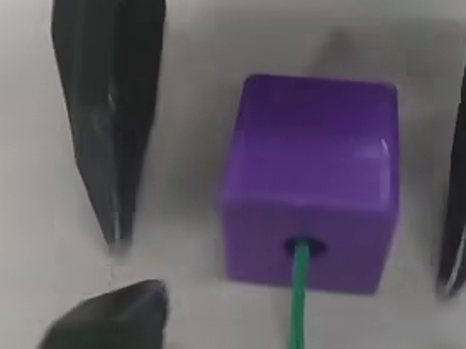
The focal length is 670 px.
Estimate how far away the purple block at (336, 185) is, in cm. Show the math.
Real size ~ 2.8 cm
Opposite edges: (223, 177), (399, 190)
Size in the image = sqrt((399 - 223)**2 + (190 - 177)**2) = 176 px
Depth = focal length * real size / size in the image = 670 * 2.8 / 176 = 10.7 cm
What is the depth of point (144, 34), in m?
0.124
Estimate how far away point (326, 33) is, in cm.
15.8
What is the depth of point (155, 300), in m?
0.087
